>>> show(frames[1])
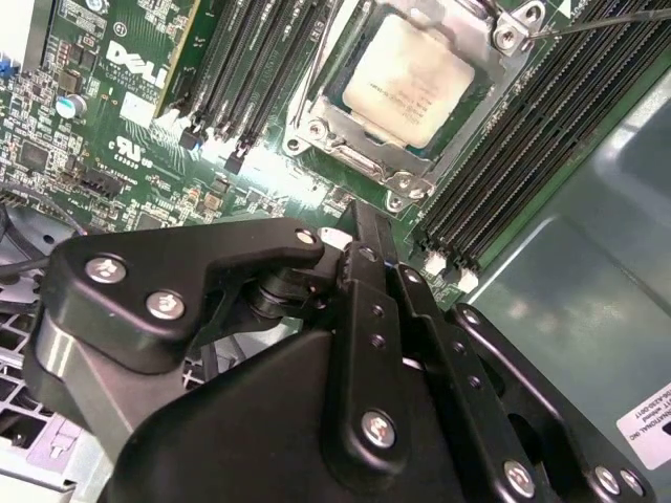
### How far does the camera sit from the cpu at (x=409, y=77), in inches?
6.6in

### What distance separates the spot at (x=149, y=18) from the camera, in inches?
6.5in

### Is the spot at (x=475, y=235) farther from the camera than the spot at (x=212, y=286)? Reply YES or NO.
YES

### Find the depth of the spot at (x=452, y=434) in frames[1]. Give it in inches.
3.1in

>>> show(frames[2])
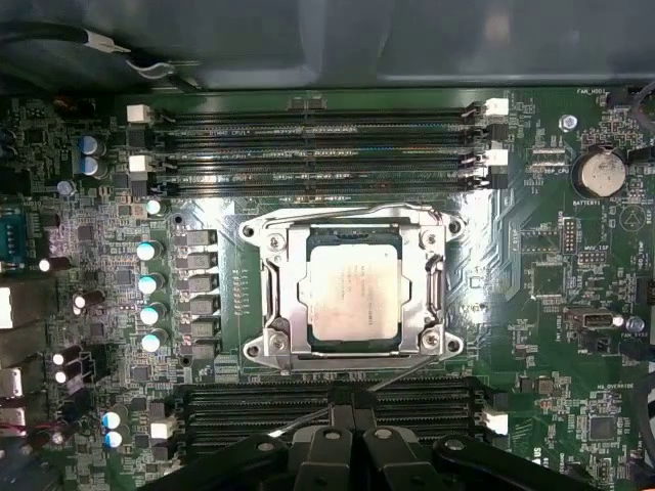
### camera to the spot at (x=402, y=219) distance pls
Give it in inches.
7.3in

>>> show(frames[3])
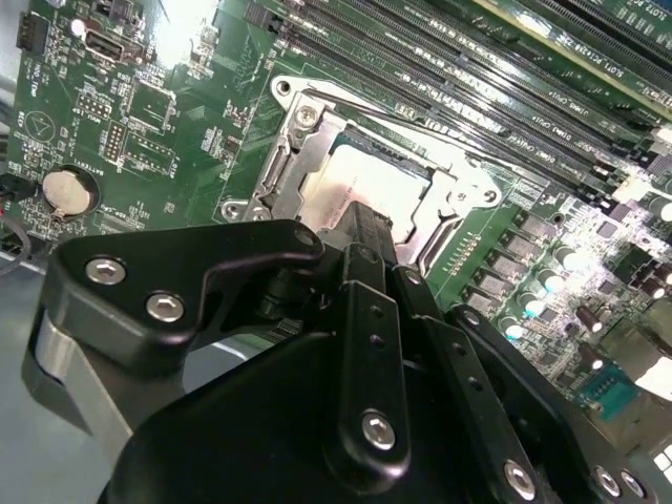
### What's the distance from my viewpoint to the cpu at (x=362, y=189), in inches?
6.6in

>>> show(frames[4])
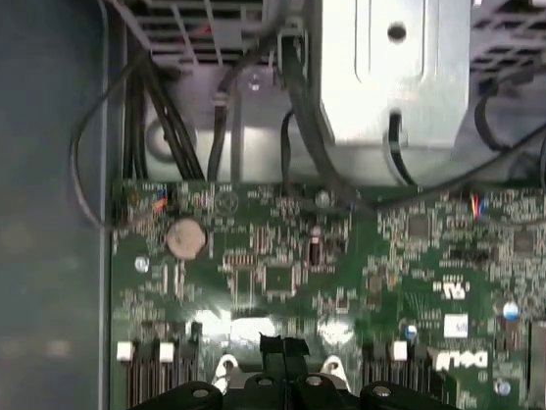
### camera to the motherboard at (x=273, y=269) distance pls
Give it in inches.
8.2in

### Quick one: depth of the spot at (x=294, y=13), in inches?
5.9in

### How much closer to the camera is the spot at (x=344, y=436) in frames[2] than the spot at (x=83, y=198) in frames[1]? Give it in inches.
3.6in

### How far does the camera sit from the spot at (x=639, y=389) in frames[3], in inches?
7.8in

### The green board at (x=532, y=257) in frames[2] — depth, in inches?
7.5in

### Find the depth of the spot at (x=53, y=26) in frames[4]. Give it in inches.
5.6in

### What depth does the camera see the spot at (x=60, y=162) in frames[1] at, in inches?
7.6in

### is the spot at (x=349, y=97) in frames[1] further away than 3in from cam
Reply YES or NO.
YES

